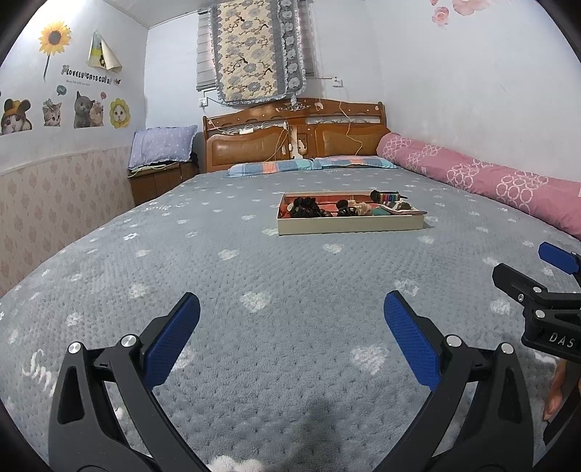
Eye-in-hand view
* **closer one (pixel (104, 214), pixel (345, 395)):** pixel (345, 395)
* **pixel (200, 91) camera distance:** 1.817m
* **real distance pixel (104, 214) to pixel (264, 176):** 1.346m
